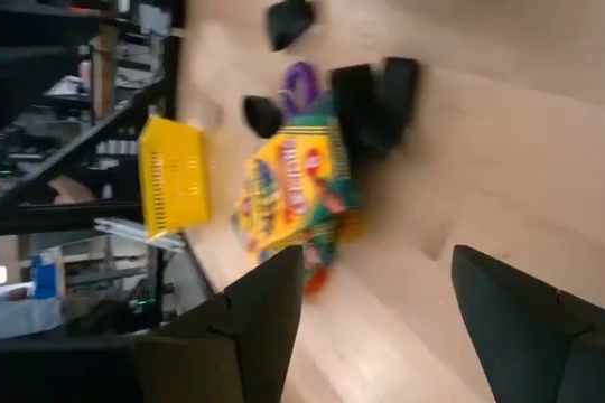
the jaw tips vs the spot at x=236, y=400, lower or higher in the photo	Higher
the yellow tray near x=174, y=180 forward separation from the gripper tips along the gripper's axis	34cm
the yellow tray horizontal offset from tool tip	Left: 23cm
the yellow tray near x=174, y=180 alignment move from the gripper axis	Left: 23cm / down: 8cm
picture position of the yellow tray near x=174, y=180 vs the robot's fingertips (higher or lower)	Higher
